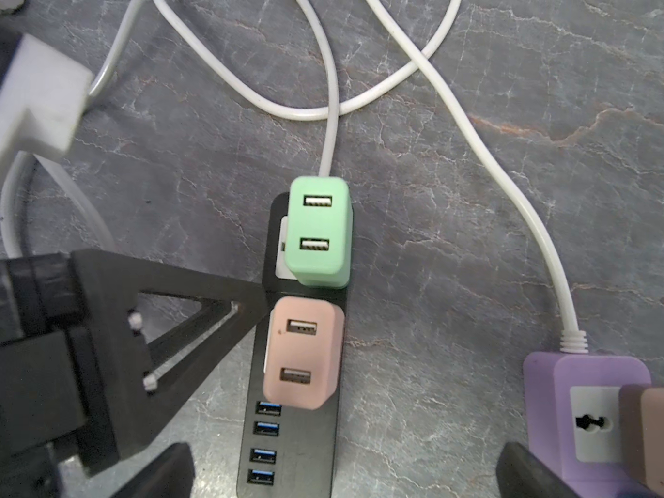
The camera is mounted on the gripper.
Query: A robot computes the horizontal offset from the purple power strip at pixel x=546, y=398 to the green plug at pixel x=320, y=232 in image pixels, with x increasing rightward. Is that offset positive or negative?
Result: negative
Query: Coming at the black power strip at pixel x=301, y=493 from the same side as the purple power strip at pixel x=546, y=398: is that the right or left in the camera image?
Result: right
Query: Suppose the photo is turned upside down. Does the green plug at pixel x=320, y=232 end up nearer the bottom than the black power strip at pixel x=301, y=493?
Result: yes
